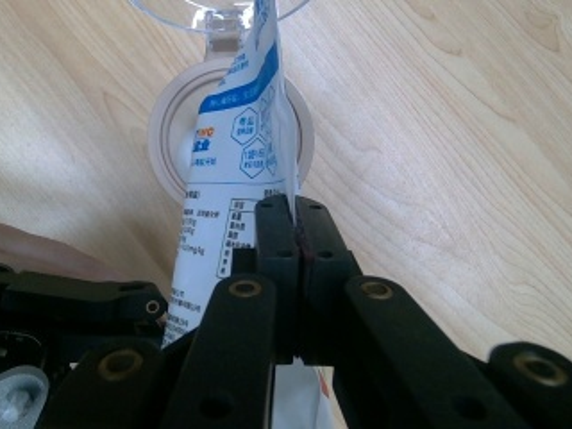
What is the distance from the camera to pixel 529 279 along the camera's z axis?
308 mm

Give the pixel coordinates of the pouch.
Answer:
(235, 168)

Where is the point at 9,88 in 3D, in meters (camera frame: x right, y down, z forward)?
(-0.191, -0.087, 0.253)

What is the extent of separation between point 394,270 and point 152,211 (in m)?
0.179

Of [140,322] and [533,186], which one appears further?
[533,186]

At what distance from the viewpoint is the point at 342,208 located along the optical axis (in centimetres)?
28.6

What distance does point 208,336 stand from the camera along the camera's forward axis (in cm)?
6.0

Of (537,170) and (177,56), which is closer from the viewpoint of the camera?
(177,56)

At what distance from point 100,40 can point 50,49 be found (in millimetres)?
35

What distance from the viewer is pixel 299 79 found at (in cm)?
28.2

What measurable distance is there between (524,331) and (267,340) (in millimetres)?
315

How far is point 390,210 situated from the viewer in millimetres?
292

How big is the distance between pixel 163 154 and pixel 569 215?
0.305m

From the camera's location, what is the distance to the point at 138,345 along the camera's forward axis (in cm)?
5.9

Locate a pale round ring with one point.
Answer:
(172, 134)

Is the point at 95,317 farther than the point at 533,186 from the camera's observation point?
No

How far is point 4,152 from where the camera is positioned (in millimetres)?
252

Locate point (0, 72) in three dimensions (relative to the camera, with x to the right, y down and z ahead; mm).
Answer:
(-197, -99, 252)

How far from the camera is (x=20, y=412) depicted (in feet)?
0.312
